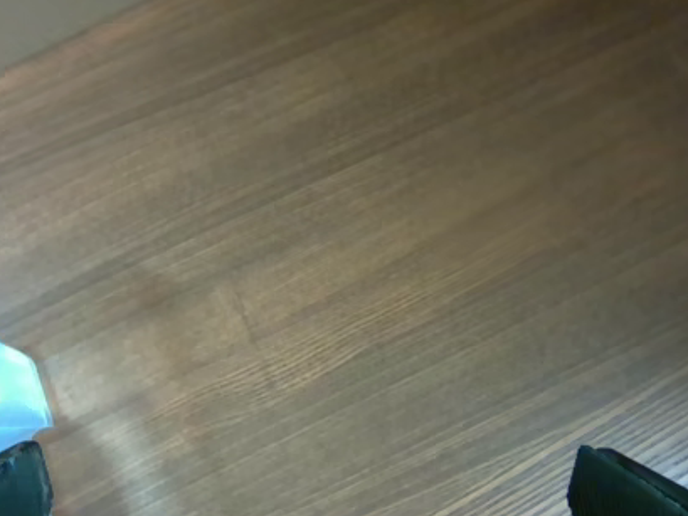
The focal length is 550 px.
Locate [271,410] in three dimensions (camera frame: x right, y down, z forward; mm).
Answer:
(-52, 110, 390)

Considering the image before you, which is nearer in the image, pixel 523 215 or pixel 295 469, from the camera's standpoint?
pixel 295 469

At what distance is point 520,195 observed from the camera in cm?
44.0

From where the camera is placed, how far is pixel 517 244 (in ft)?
1.402

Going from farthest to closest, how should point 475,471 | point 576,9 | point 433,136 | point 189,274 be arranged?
point 576,9 → point 433,136 → point 189,274 → point 475,471

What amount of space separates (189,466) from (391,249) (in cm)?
21.8

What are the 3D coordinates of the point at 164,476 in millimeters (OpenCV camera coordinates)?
(-128, 155, 377)

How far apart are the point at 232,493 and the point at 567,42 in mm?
458

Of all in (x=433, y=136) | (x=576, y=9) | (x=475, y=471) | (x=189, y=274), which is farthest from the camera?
(x=576, y=9)

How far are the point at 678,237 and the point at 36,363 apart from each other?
50.1cm

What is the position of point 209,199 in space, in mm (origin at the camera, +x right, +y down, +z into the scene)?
(-110, -48, 444)

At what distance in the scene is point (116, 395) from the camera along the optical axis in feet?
1.297

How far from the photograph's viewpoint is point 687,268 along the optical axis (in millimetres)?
419

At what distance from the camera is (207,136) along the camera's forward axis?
0.462 meters

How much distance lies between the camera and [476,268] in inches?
16.61

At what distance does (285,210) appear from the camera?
0.439 m

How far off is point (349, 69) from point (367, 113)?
0.047 metres

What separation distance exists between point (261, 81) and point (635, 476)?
1.491ft

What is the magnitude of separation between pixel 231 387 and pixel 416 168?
225 mm

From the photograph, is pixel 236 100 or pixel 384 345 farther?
pixel 236 100

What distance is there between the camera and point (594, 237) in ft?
1.403

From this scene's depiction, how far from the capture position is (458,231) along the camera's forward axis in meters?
0.431

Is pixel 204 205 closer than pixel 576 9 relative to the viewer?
Yes
